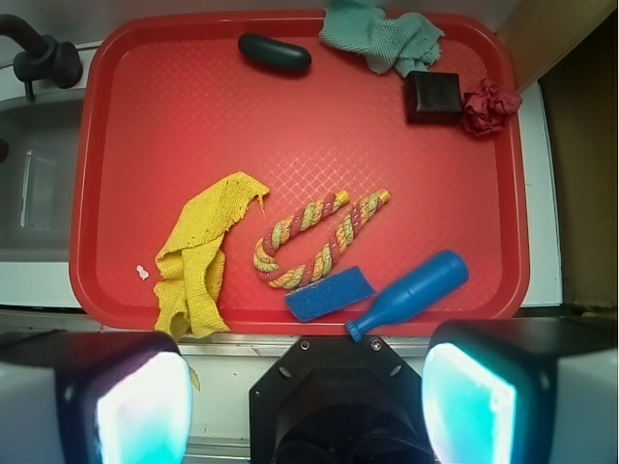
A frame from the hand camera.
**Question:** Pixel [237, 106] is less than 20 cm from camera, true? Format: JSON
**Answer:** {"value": false}

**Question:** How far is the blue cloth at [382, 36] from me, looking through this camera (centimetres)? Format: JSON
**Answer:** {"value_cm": 29.4}

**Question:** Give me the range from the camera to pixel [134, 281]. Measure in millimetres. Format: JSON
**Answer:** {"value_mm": 304}

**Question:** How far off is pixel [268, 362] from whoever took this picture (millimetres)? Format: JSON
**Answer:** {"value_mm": 300}

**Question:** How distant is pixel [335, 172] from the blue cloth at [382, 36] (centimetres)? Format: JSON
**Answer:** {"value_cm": 13.7}

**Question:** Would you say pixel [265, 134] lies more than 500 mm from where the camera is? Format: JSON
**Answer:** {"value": false}

